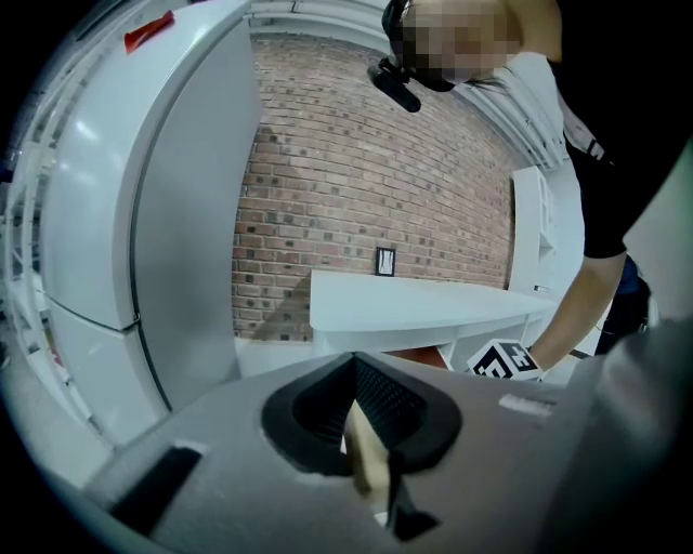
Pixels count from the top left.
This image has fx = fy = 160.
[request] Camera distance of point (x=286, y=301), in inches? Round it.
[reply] About 30 inches.
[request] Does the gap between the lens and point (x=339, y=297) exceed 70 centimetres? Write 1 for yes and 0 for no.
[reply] 0
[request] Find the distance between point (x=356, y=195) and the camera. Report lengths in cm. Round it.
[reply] I'd say 79 centimetres.
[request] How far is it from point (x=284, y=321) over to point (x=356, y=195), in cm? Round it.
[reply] Close to 75 centimetres.
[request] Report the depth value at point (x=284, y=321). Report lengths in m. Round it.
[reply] Somewhere near 0.78 metres.
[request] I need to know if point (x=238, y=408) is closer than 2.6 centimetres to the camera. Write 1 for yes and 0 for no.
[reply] 0
